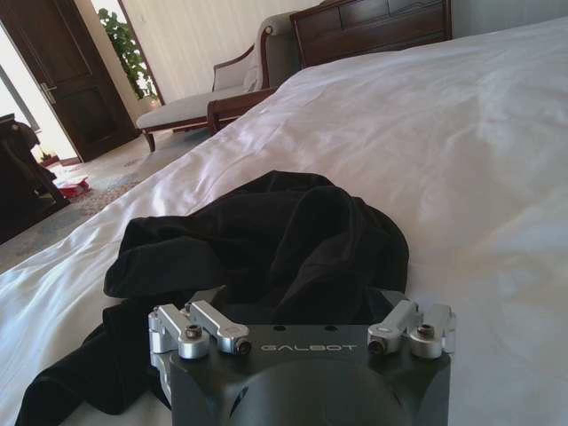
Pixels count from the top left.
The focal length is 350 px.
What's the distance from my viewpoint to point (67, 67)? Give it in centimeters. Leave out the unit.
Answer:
411.4
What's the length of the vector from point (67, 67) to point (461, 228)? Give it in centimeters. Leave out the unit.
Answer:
497.6
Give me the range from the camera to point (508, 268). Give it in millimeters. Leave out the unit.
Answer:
277
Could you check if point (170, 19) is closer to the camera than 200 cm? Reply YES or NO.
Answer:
NO.
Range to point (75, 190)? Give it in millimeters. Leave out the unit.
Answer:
3209
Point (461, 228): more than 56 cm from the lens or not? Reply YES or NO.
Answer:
NO.
